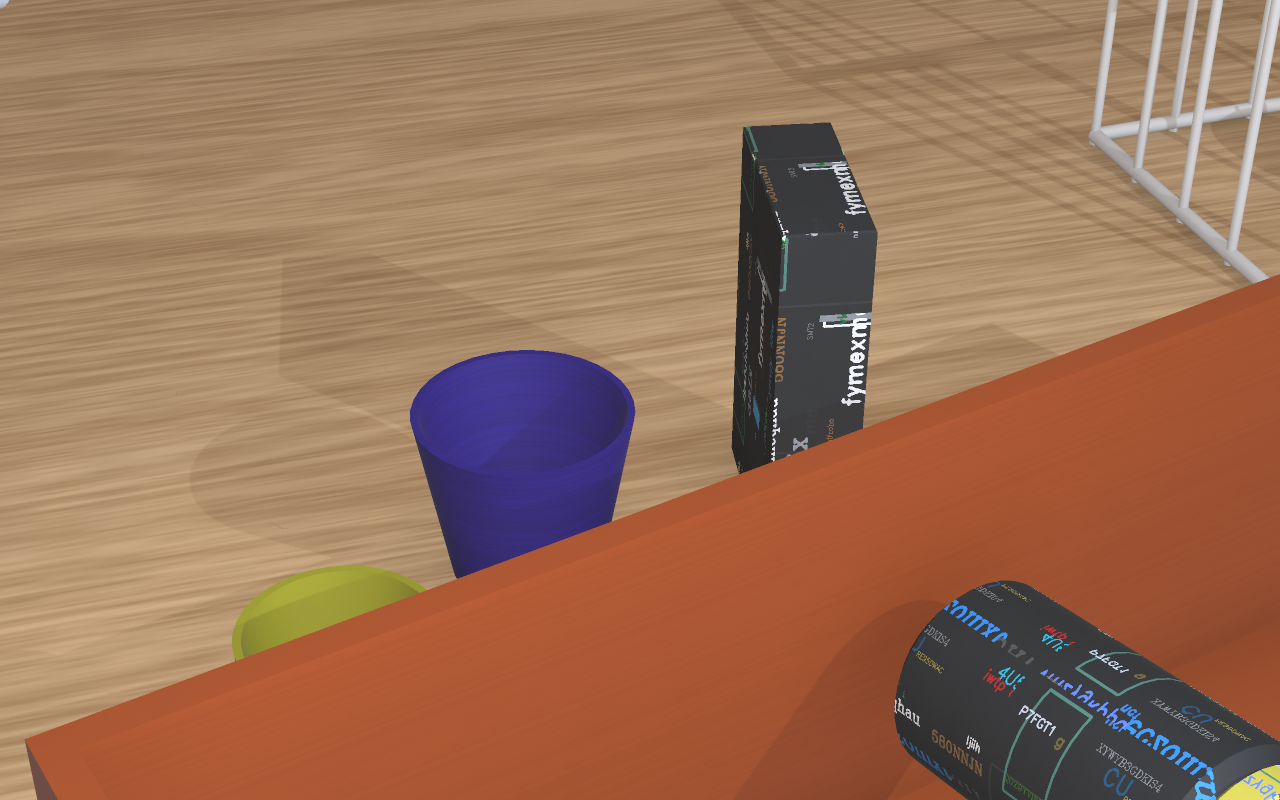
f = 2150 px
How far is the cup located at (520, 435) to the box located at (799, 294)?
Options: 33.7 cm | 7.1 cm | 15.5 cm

15.5 cm

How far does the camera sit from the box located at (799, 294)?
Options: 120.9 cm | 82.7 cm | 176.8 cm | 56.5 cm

82.7 cm

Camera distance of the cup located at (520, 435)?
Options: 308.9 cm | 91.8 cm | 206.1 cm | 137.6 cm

91.8 cm

